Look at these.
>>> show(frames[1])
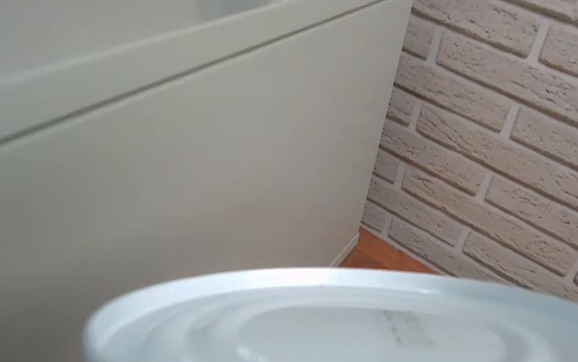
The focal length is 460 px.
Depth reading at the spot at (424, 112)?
about 60.6 cm
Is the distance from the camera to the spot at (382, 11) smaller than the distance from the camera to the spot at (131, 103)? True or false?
false
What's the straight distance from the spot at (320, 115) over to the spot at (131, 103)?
about 20.2 cm
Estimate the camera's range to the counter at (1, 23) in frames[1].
about 21.3 cm
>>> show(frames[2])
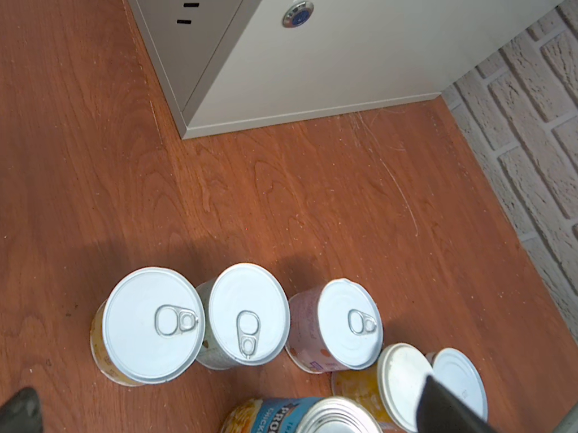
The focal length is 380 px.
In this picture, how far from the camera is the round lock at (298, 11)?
about 29.6 cm
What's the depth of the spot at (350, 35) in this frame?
about 38.2 cm
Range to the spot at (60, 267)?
about 29.6 cm
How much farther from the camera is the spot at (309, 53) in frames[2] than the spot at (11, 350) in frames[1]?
15.0 cm
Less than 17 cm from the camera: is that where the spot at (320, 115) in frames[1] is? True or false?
false
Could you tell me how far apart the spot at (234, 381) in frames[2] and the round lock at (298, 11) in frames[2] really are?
about 30.2 cm
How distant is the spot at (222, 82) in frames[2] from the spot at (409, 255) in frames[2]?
about 34.3 cm
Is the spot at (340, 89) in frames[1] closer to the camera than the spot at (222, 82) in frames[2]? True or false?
false
